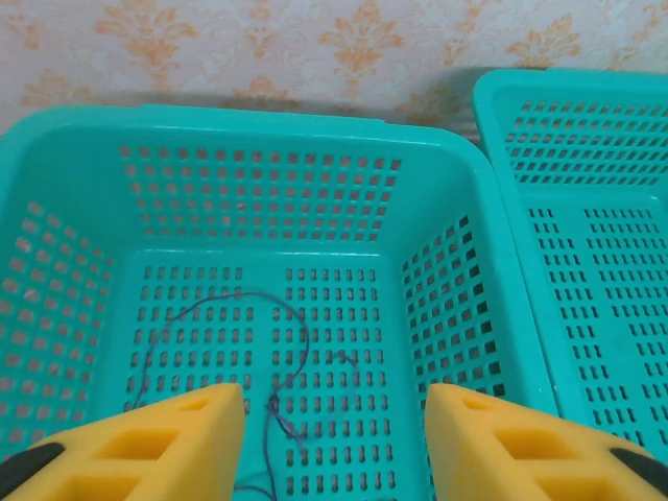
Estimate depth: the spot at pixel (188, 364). around 26.3 cm
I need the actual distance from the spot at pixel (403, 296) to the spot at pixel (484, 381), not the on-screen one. around 9.6 cm
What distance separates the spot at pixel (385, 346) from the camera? around 28.5 cm
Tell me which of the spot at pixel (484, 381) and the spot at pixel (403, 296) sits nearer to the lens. the spot at pixel (484, 381)
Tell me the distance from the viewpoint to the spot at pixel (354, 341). around 28.7 cm
